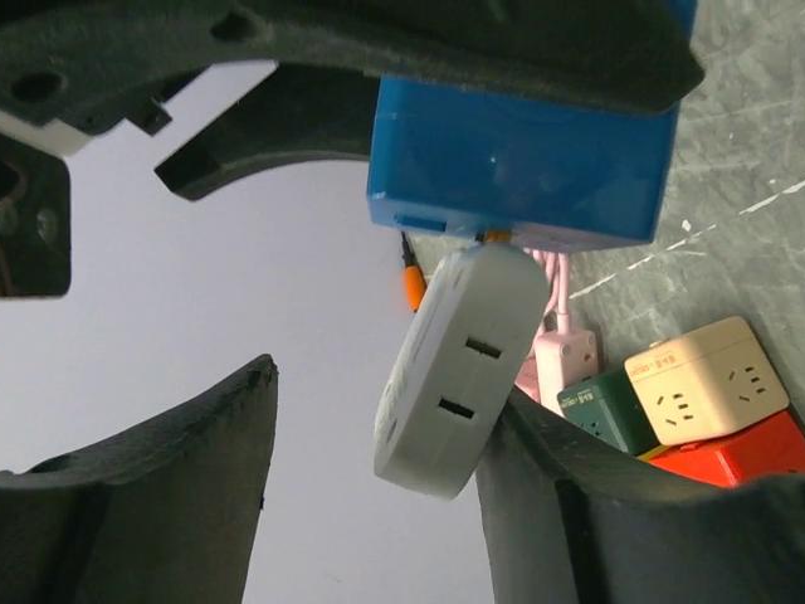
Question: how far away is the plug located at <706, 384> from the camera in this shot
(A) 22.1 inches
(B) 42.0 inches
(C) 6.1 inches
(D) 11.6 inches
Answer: (D) 11.6 inches

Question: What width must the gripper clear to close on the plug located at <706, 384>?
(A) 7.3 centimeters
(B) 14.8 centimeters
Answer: (A) 7.3 centimeters

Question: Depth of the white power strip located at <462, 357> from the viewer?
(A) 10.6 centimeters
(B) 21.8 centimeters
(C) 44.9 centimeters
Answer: (A) 10.6 centimeters

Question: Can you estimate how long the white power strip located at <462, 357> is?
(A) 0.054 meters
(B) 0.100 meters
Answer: (A) 0.054 meters

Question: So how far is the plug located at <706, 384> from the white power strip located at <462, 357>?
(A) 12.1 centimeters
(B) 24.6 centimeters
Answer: (B) 24.6 centimeters

